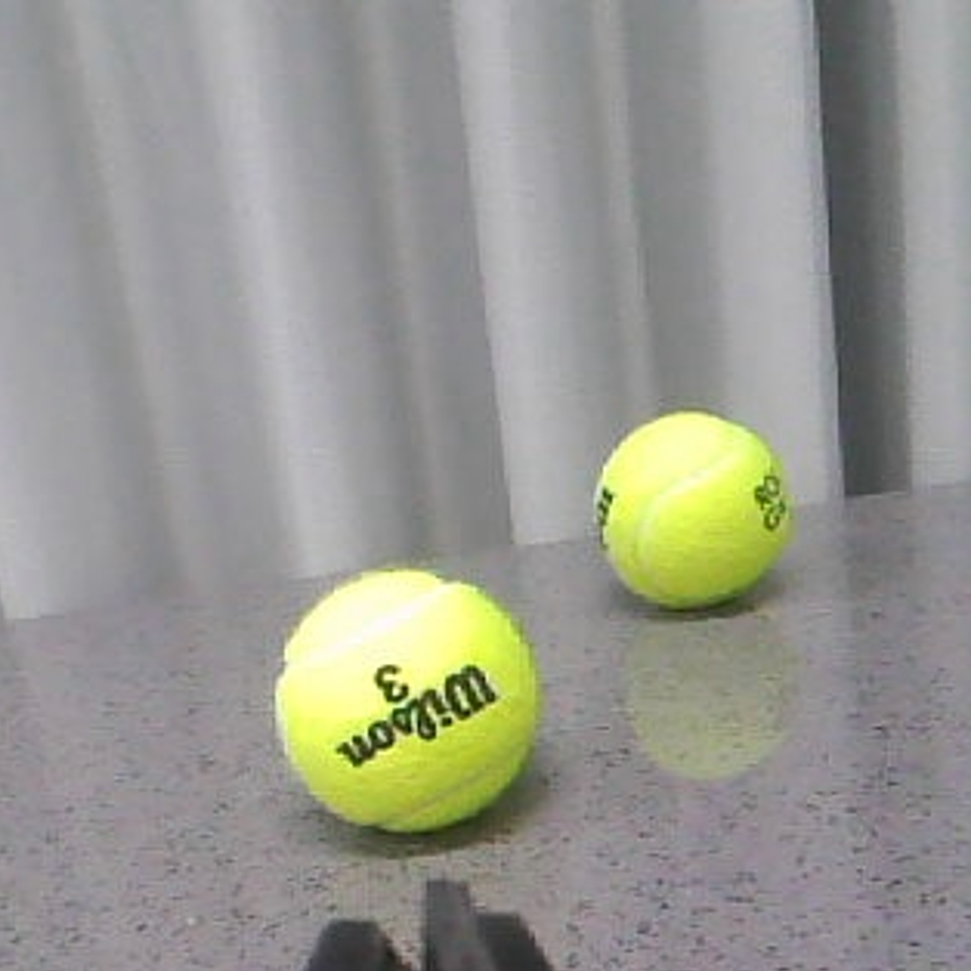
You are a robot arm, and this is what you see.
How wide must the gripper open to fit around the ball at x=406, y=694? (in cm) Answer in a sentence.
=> I'd estimate 6.5 centimetres.
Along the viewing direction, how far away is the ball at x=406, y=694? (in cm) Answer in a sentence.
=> It's about 36.6 centimetres away.
